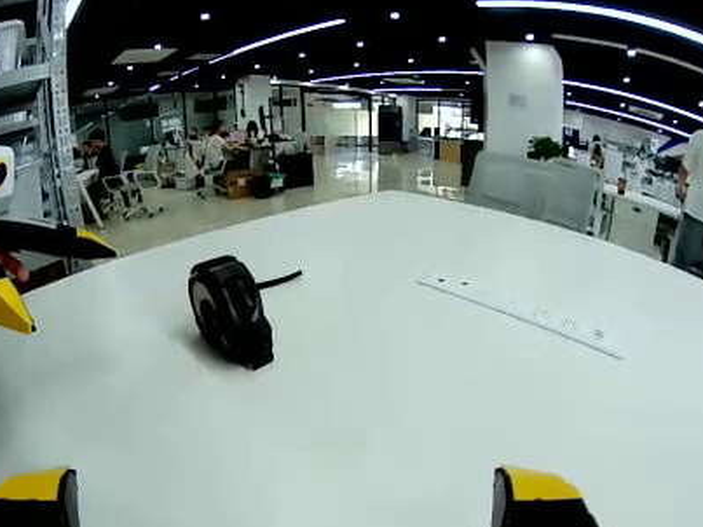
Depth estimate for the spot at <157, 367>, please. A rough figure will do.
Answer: 30 centimeters.
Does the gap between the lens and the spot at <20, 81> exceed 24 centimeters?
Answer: yes
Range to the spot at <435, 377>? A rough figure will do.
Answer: 31 centimeters, roughly.
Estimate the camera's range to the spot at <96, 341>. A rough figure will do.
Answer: That's 33 centimeters.
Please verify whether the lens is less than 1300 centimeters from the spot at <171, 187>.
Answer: yes
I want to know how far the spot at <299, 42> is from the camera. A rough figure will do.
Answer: The depth is 526 centimeters.
